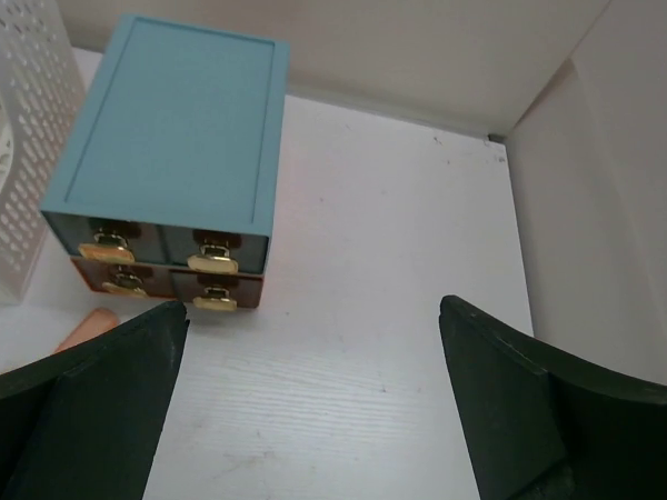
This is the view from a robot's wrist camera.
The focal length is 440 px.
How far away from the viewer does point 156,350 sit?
Approximately 4.8 in.
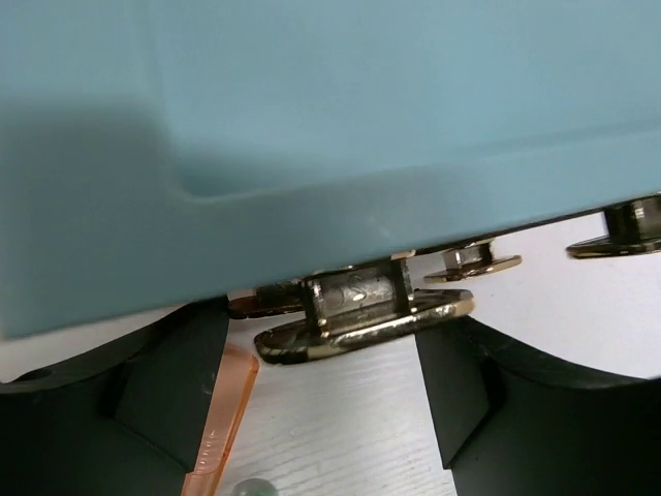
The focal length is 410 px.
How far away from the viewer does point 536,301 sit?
Approximately 8.8 in.
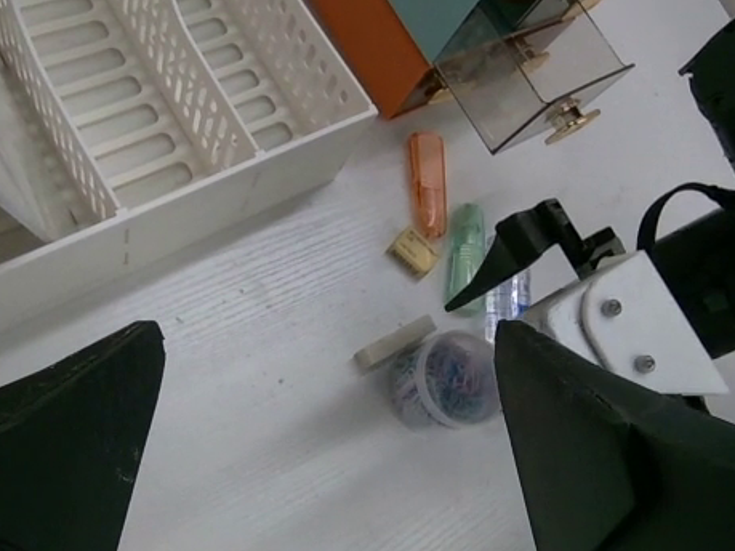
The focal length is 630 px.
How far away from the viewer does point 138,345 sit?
Approximately 5.3 in.
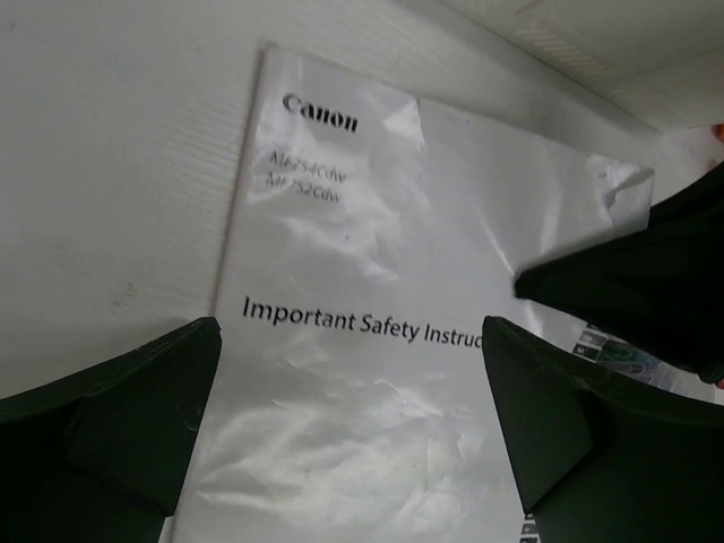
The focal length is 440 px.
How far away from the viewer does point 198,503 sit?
Approximately 6.5 in.
